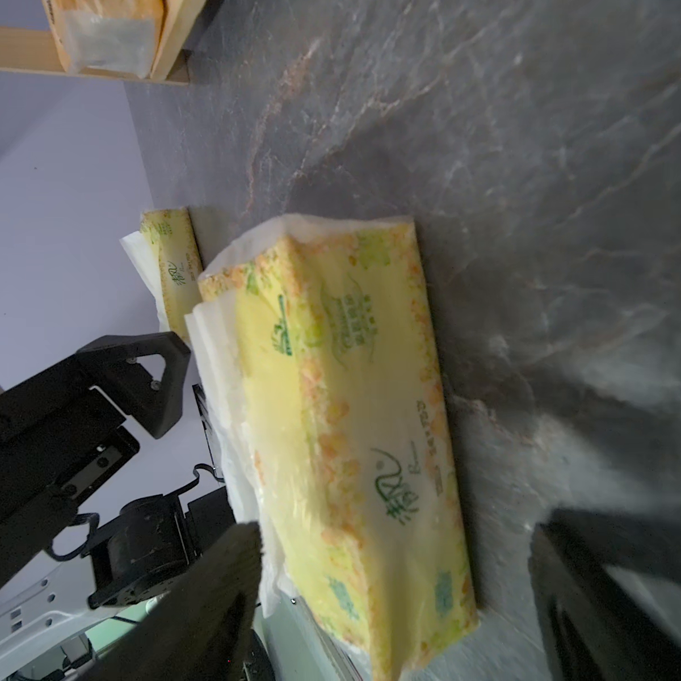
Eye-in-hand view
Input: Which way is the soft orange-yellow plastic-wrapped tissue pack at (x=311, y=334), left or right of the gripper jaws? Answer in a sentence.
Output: In this image, the soft orange-yellow plastic-wrapped tissue pack at (x=311, y=334) sits on the gripper's left.
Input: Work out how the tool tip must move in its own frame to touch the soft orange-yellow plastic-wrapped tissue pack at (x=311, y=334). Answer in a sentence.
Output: Using the gripper's own axes, the move from the fingertips to the soft orange-yellow plastic-wrapped tissue pack at (x=311, y=334) is 19 mm to the left, 48 mm up and 16 mm forward.
